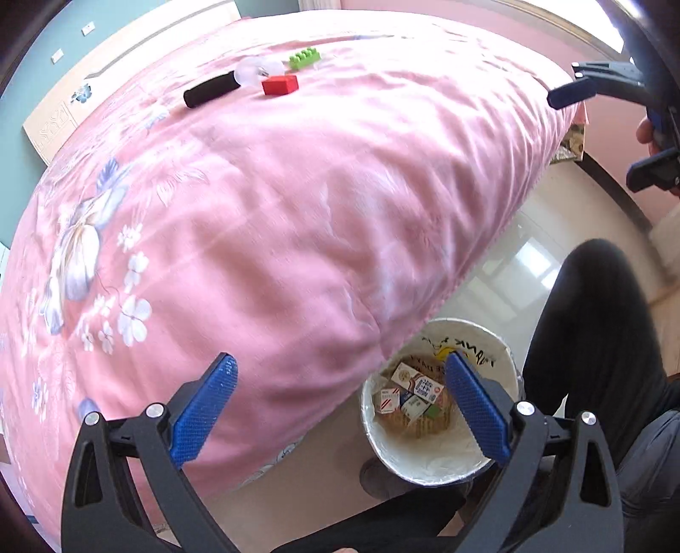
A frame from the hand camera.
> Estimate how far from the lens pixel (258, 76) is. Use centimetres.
23.6 centimetres
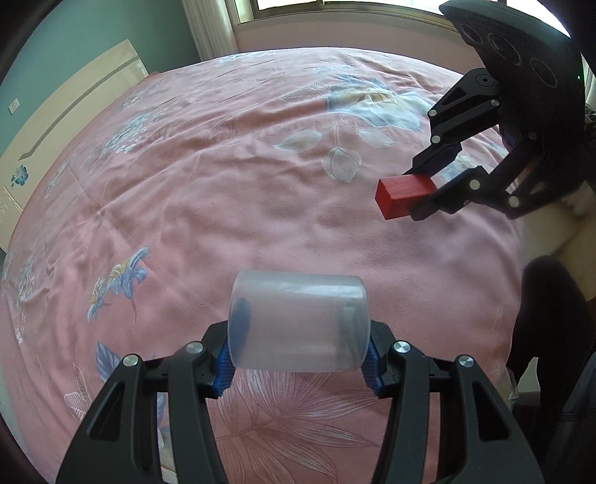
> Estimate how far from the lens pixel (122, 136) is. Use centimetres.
48.0 centimetres
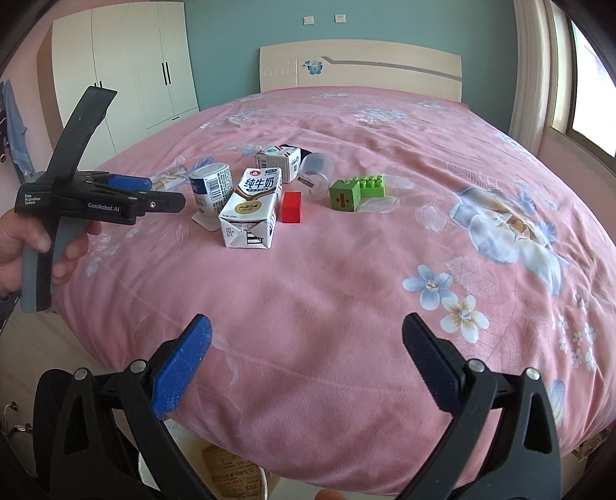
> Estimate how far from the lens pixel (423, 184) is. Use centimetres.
30.0 centimetres
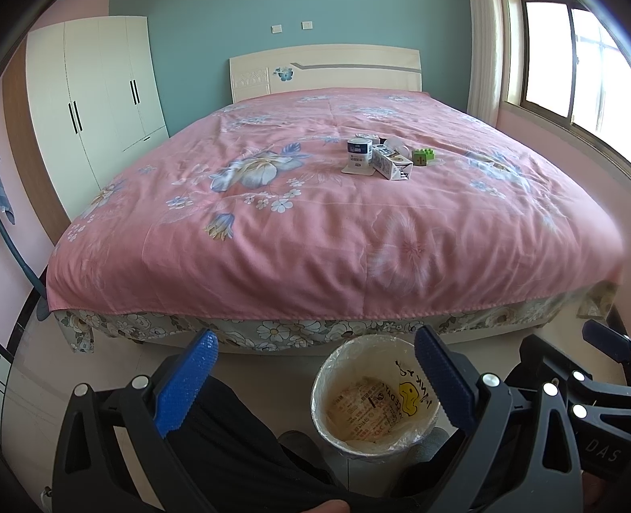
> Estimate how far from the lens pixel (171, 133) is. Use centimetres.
218.6 centimetres
